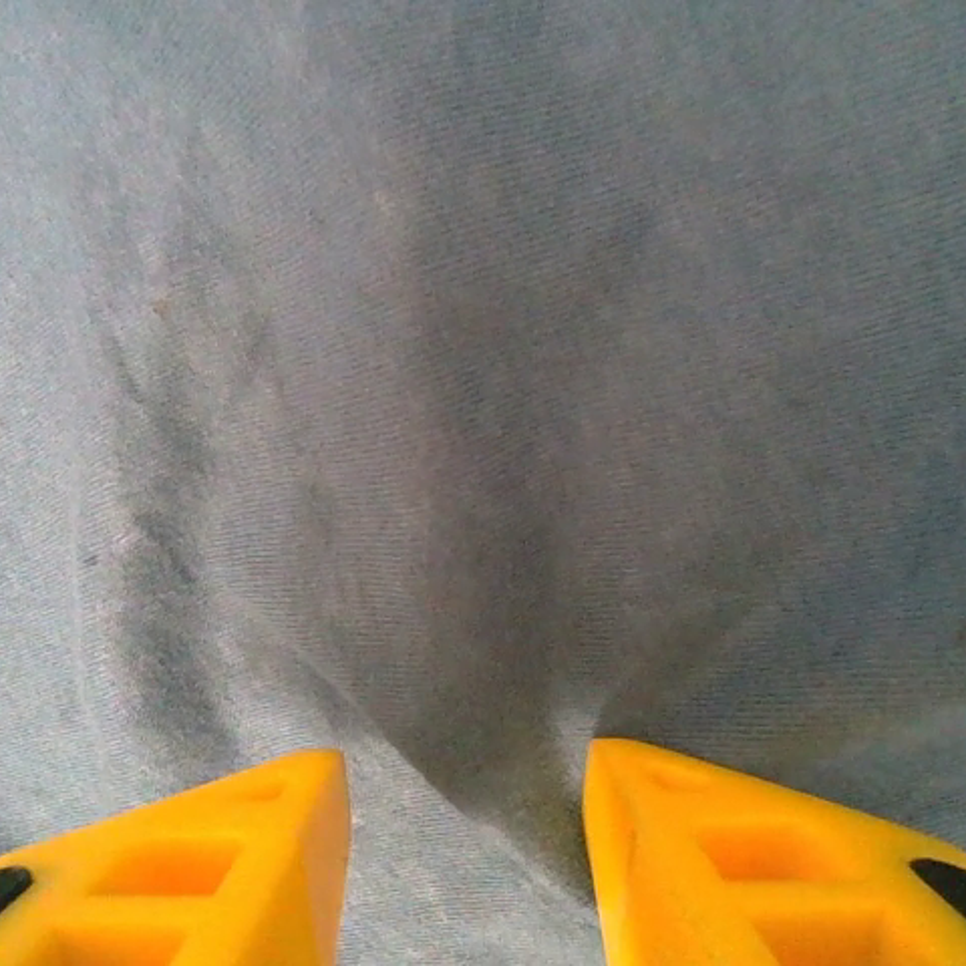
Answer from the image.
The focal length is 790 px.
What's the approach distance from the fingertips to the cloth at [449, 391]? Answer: 0.7 in
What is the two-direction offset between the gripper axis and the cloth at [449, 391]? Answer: left by 0.1 in, up by 1.7 in
